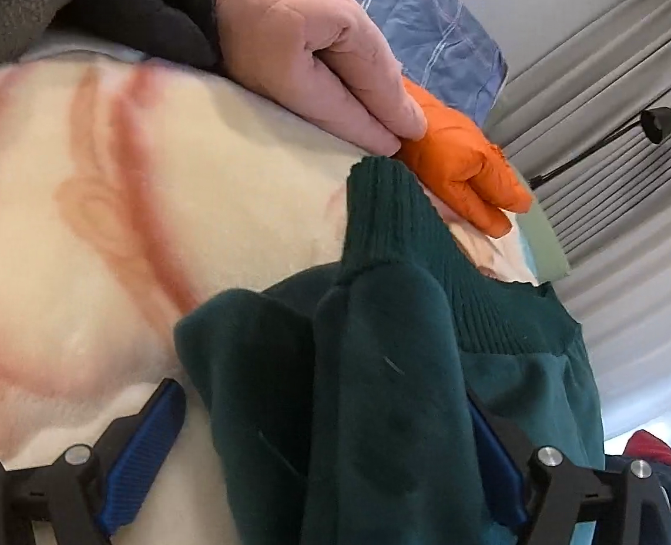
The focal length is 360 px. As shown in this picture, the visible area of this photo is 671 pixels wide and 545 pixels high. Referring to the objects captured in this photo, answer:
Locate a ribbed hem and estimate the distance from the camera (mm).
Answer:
(393, 205), 117 mm

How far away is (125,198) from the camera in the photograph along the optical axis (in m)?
0.122

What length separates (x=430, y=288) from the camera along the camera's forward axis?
9.2 cm

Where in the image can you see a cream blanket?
[18,241]

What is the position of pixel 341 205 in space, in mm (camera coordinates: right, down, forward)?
(4, -46, 242)

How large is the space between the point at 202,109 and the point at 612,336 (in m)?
1.523

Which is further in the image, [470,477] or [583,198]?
[583,198]

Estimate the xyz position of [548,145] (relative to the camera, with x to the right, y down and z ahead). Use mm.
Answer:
(949, -566, 1328)

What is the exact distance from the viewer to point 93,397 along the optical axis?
79mm

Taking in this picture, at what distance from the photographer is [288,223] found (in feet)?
0.619

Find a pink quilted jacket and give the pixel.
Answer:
(312, 40)

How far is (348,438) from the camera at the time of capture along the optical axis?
0.075 m

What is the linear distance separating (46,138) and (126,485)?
13.5 centimetres

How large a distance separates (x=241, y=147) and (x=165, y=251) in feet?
0.315

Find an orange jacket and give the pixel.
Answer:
[463,170]

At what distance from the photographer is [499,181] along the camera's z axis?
1.334 feet

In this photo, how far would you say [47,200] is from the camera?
97 mm

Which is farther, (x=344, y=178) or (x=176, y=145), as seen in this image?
(x=344, y=178)

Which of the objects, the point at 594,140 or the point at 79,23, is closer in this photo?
the point at 79,23

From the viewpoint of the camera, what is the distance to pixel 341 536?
0.062m

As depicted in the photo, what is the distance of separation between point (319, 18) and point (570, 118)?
1.583 meters

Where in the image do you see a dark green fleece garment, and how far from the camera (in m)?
(388, 410), 0.075 m

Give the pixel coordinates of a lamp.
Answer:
[658,121]
